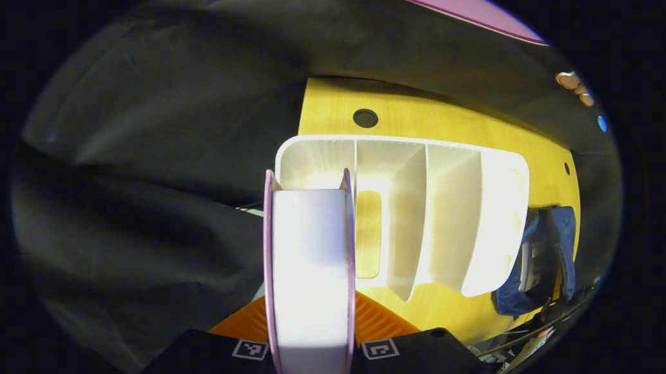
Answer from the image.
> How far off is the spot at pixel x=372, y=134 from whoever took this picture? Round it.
45 cm
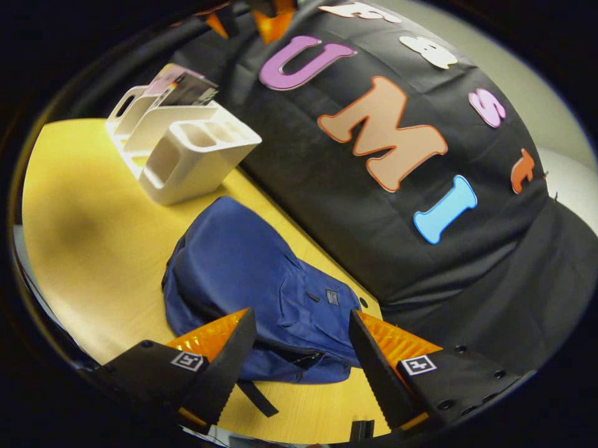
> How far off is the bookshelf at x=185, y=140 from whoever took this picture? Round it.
24 cm
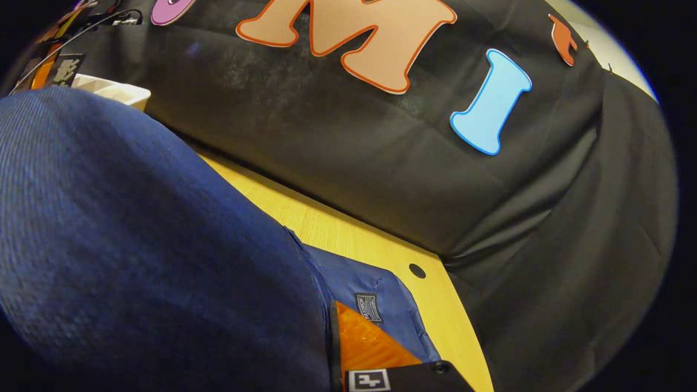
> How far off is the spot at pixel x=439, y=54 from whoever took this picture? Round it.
38 cm
